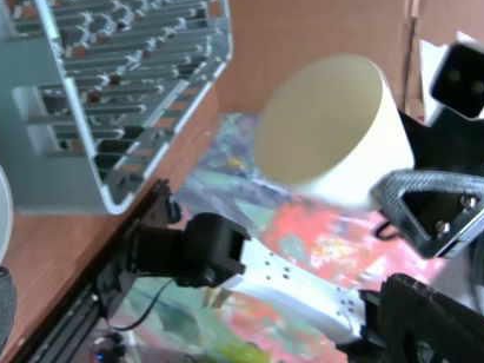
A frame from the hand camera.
[INFO] fingers to the pegged grey plastic rack @ <68, 120> forward along the gripper's pointing direction: 8.0 inches
[INFO] lateral move to align with the pegged grey plastic rack @ <68, 120>: left 3.9 inches
